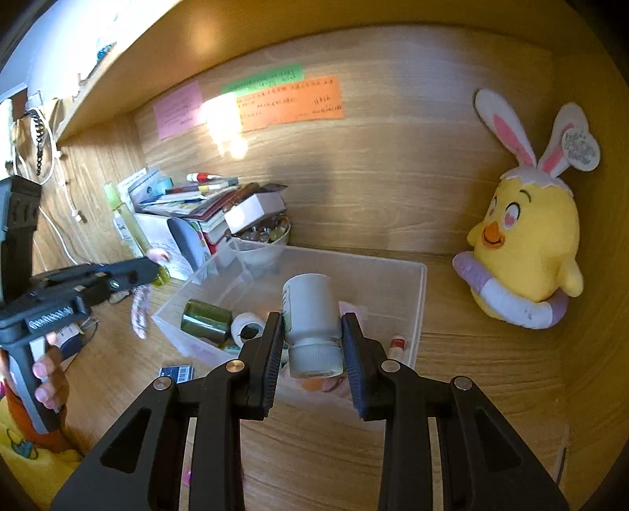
> Of the spot at pixel 246,298 and the spot at pixel 252,379, which lies nearer to the camera? Return JSON.
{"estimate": "spot at pixel 252,379"}
> Does the spot at pixel 332,328 appear closer to the camera than the spot at pixel 261,126 in this picture? Return JSON.
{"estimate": true}
> distance camera the spot at pixel 141,363
Use centimeters. Return JSON.
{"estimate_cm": 26.1}
> So how far away from us is the spot at pixel 420,271 in this picture, in centimeters? Return JSON.
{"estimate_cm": 23.4}
